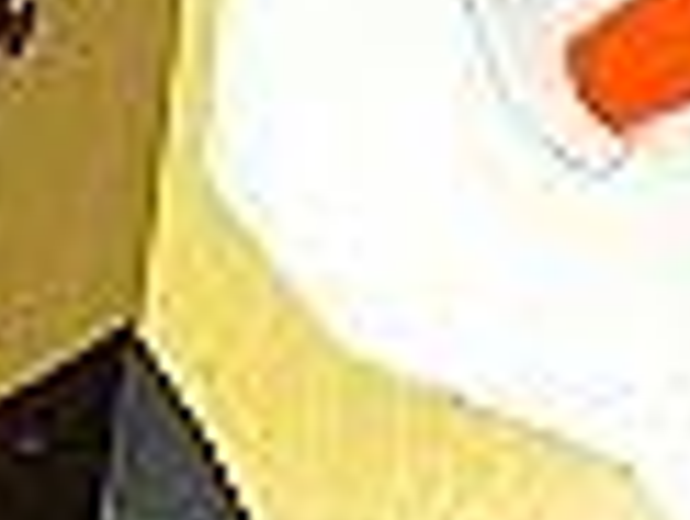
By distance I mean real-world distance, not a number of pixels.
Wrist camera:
How far are the spot at pixel column 333, row 186 and the spot at pixel column 130, row 28 from each other?
=> 3.3 inches.
Which has the larger depth value, the spot at pixel column 616, row 28 or the spot at pixel column 220, row 457?
=> The spot at pixel column 616, row 28.
I need to know: is the spot at pixel column 96, row 514 nearer the camera than the spot at pixel column 130, row 28 is? Write 1 for yes and 0 for no.
=> 1
Could you check which is nearer to the camera, the spot at pixel column 164, row 446 or the spot at pixel column 333, row 186?
=> The spot at pixel column 164, row 446.
I'm wondering how far the spot at pixel column 96, row 514 is from the spot at pixel column 311, row 96.
=> 7.1 inches.
